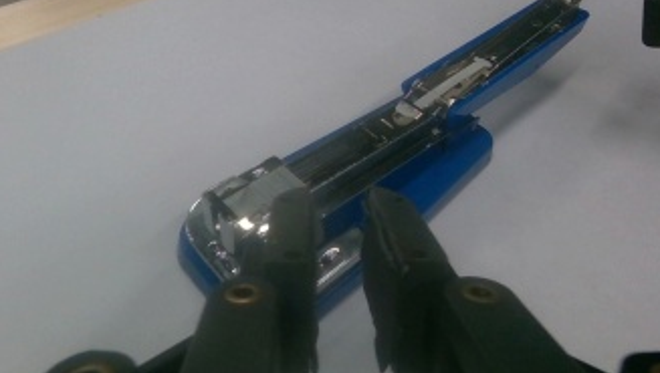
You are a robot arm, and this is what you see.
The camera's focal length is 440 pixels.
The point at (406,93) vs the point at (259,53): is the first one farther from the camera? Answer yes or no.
no
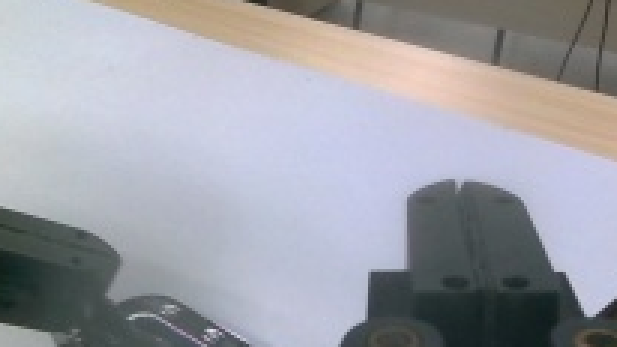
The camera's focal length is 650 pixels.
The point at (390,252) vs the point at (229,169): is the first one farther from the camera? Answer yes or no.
no
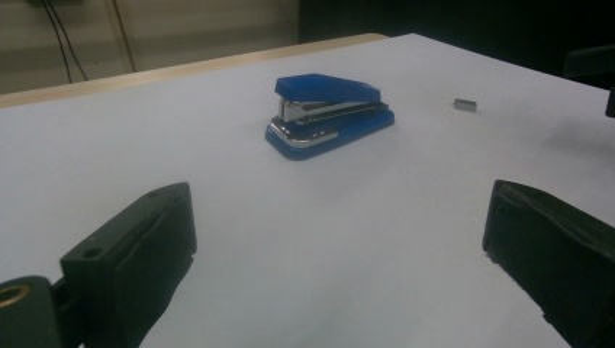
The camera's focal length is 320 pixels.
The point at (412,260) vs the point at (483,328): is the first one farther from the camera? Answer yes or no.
yes
